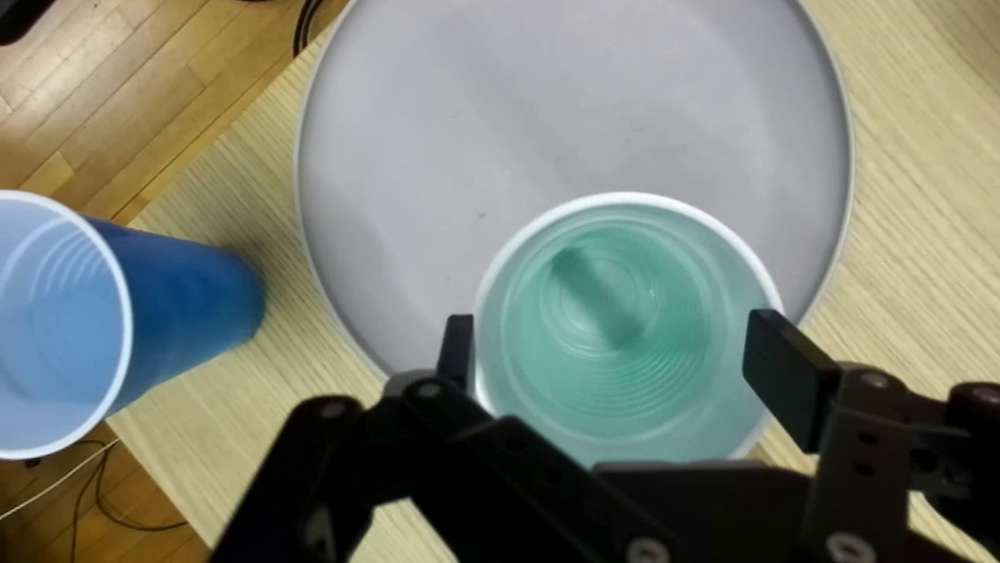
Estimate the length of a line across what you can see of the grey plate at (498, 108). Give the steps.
Physical size ≈ 26.8 cm
Edge pixels: (297, 186), (850, 186)
Size in pixels = 850 − 297 = 553 px
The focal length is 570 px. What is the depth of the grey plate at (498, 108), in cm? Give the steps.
Distance from the camera = focal length × physical size / size in pixels = 570 × 26.8 / 553 = 27.6 cm
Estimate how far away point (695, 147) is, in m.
0.277
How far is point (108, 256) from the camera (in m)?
0.187
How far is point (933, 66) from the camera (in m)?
0.265
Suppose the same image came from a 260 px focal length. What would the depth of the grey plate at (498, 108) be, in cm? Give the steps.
Distance from the camera = focal length × physical size / size in pixels = 260 × 26.8 / 553 = 12.6 cm
